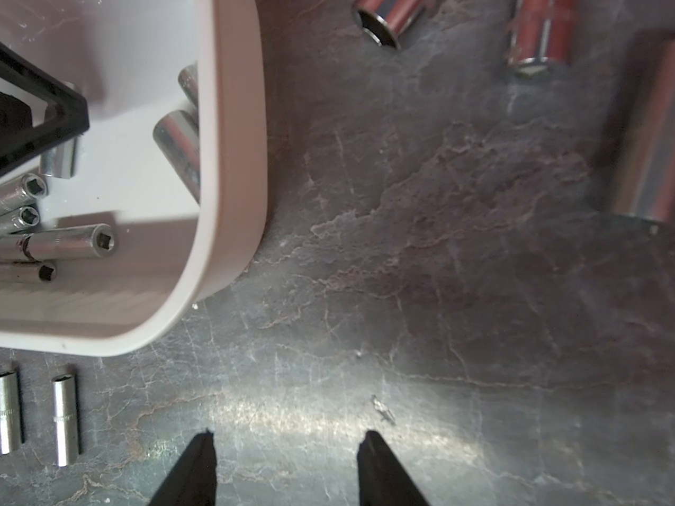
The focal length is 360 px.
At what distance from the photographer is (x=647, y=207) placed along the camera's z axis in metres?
0.12

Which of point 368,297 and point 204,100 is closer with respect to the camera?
point 204,100

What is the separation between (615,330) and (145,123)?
0.21 meters

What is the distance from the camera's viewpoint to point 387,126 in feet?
0.48

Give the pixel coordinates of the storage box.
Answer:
[236, 161]

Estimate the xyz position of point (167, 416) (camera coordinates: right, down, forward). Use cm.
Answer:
(-9.0, 8.1, 17.6)

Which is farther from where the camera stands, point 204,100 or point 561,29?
point 561,29

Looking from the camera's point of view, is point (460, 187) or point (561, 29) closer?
point (561, 29)

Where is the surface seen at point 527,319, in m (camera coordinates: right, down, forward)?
(0.066, 0.022, 0.140)

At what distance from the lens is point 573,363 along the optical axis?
13.8 cm

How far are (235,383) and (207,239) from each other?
0.10 meters

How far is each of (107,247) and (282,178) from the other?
102mm

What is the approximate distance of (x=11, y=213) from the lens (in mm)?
179

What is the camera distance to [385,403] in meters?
0.15

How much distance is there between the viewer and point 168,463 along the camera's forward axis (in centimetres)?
17.8

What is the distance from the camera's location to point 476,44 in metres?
0.14

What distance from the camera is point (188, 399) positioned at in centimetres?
17.3

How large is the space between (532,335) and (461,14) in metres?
0.11
